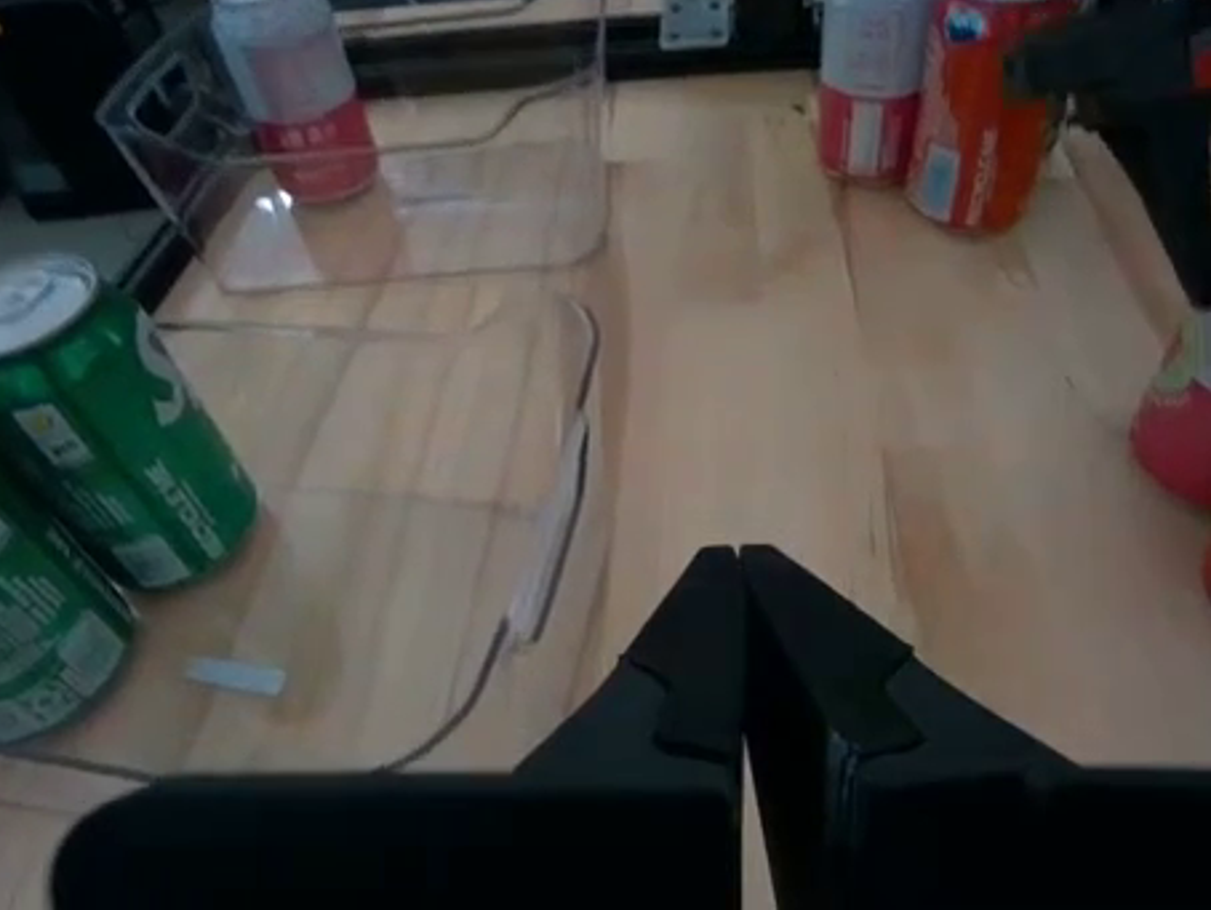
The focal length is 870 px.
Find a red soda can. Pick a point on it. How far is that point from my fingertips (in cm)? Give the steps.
Where the fingertips would meet: at (726, 589), depth ≈ 11.0 cm
Red soda can: at (276, 30), depth ≈ 46.6 cm
Ahead = object depth − fingertip depth = 46.6 − 11.0 = 35.6 cm
Right of the fingertips ≈ -21.2 cm
Down from the fingertips ≈ -24.1 cm
Distance = √(ahead² + right² + down²) = √(35.6² + (-21.2)² + (-24.1)²) = 47.9 cm
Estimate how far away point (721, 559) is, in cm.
10.2
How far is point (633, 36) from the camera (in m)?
0.657
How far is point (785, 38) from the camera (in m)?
0.617
